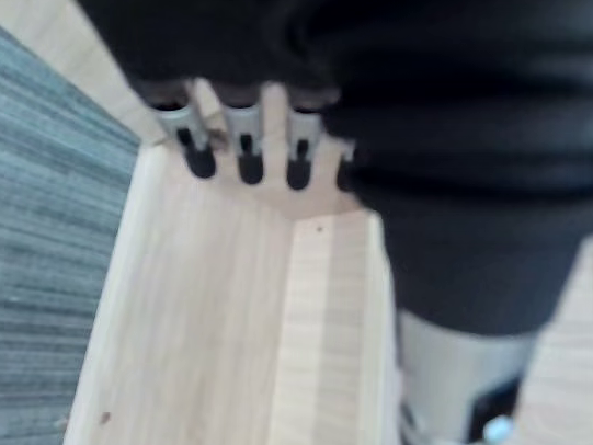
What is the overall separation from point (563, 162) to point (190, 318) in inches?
21.89

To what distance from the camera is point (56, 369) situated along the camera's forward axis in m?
0.445

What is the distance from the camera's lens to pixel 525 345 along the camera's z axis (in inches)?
2.45

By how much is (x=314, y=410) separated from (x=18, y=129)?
641 mm

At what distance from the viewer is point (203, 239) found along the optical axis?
0.572 meters

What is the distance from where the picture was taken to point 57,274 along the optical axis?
18.20 inches

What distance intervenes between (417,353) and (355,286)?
0.580 meters

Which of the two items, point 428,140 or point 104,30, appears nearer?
point 428,140

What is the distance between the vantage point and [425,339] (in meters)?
0.067

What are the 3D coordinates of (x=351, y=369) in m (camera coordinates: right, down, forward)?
(0.098, 0.266, 0.583)

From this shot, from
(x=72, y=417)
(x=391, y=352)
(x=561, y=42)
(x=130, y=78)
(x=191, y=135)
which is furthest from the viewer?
(x=72, y=417)

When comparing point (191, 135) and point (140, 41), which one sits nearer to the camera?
point (140, 41)

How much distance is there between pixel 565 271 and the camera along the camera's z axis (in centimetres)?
5.3

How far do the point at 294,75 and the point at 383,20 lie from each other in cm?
2.4

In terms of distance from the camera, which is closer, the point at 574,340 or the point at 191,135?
the point at 191,135

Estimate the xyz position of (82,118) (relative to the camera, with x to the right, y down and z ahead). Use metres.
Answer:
(-0.328, -0.158, 0.518)

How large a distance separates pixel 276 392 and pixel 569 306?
51.6 cm

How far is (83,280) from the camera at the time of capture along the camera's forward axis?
488mm

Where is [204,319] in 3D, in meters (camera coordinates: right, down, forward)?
(-0.158, 0.165, 0.552)

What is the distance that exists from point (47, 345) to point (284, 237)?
457 mm

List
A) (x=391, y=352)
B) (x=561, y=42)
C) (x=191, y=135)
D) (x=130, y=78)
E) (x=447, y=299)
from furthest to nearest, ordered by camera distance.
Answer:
(x=391, y=352), (x=191, y=135), (x=130, y=78), (x=447, y=299), (x=561, y=42)

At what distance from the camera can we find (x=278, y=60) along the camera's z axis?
0.062 m

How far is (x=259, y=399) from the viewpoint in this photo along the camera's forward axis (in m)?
0.630
